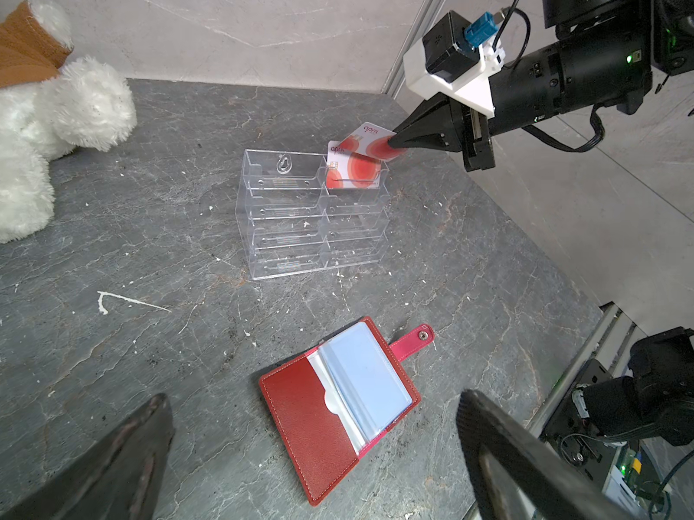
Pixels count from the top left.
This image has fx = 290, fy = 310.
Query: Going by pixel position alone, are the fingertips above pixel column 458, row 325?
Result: No
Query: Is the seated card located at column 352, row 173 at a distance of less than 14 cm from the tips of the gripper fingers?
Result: No
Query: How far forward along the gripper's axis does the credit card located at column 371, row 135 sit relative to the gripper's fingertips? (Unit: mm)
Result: 286 mm
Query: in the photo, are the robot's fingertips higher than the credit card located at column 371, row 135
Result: No
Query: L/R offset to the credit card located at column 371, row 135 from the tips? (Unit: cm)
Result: 6.5 cm right
